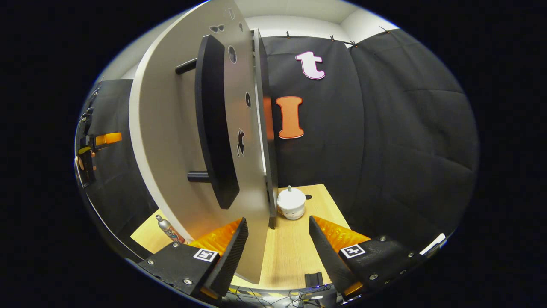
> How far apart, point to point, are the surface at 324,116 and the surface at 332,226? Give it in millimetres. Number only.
788
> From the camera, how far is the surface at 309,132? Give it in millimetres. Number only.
796
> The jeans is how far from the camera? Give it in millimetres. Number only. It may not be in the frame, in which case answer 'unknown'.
unknown
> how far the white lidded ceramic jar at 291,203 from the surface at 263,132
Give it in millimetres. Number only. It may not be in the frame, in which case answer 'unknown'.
365
